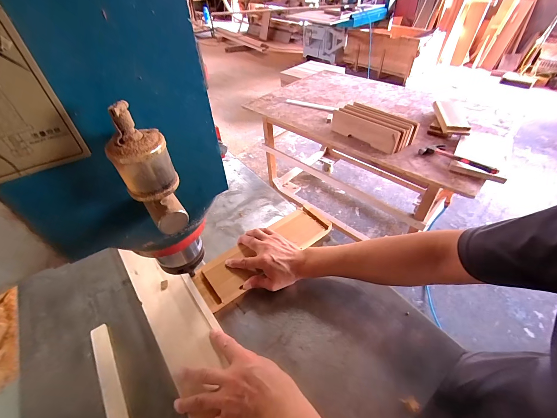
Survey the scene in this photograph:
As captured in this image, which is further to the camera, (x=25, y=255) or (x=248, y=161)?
(x=248, y=161)

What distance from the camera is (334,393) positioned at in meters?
0.391

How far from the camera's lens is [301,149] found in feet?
9.030

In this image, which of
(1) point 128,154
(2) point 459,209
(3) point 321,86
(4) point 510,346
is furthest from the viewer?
(2) point 459,209

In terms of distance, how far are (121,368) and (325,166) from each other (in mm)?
2027

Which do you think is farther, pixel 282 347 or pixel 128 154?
pixel 282 347

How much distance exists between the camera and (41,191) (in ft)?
0.686

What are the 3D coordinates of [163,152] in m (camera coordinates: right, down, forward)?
(-0.090, -0.044, 0.200)

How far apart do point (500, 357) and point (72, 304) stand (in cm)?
79.9

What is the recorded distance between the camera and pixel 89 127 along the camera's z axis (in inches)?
8.01

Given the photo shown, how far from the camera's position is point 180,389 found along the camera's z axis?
1.211 ft

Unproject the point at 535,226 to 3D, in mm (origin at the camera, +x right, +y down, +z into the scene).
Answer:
(297, 21, 295)

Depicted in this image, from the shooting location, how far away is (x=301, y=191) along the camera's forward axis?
6.983ft

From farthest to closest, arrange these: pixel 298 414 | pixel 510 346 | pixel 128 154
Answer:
pixel 510 346
pixel 298 414
pixel 128 154

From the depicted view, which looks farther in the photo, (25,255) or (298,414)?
(298,414)

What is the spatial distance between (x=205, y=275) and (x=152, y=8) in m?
0.429

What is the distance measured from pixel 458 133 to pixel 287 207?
0.900 meters

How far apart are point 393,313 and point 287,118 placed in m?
1.138

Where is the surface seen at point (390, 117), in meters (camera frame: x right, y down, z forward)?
(0.476, -0.387, 1.082)

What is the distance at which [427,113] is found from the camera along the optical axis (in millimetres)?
1312

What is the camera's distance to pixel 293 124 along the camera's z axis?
51.96 inches

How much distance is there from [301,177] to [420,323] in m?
1.837

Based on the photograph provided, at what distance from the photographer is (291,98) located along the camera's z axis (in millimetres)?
1557
